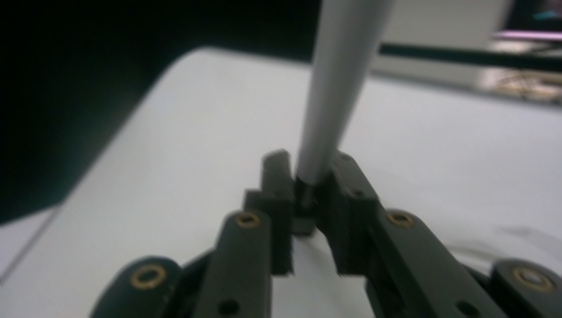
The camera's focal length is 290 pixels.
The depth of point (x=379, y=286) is 2.8 in.
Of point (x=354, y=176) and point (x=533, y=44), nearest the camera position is point (x=354, y=176).
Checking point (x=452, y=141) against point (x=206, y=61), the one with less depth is point (x=452, y=141).
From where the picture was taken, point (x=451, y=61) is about 30.7 in away.
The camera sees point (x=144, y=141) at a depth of 8.4 in.
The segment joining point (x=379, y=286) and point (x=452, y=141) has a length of 3.0 in.
